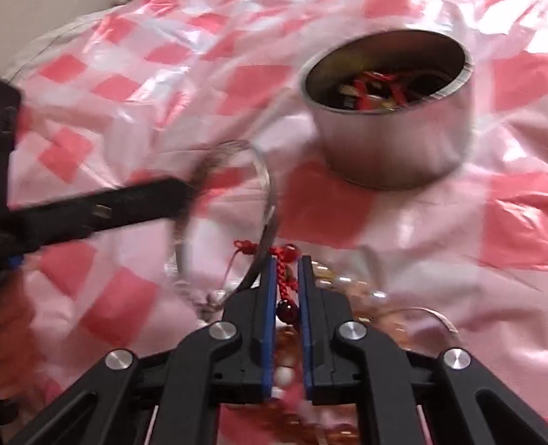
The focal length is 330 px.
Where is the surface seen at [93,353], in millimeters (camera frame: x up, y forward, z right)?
(-92, 192, -122)

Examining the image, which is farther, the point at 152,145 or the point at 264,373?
the point at 152,145

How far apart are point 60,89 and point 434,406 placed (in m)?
0.462

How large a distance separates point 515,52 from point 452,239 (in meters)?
0.156

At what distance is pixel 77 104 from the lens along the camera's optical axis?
0.326 m

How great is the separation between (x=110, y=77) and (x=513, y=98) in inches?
16.86

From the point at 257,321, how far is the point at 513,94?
0.189 m

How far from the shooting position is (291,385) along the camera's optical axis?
0.135 meters

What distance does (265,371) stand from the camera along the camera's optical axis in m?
0.074

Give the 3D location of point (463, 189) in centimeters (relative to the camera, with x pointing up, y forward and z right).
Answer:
(1.3, 13.7, 8.8)

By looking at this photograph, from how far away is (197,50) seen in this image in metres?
0.433

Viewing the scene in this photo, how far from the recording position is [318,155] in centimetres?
20.5

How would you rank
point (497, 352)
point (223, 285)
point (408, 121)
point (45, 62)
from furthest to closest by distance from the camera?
point (45, 62) → point (223, 285) → point (408, 121) → point (497, 352)

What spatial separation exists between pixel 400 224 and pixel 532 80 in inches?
5.06

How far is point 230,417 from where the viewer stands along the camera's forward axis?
0.137 meters

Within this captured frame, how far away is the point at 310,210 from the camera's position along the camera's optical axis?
0.182 m

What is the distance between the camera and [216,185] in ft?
0.828

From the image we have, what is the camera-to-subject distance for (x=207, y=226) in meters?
0.219

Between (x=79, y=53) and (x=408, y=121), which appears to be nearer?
(x=408, y=121)

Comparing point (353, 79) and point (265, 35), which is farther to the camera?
point (265, 35)

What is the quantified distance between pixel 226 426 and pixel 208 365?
9.0cm

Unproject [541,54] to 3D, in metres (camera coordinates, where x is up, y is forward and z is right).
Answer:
(0.105, 0.144, 0.177)

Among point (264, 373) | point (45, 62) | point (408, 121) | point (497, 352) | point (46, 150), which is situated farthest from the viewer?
point (45, 62)
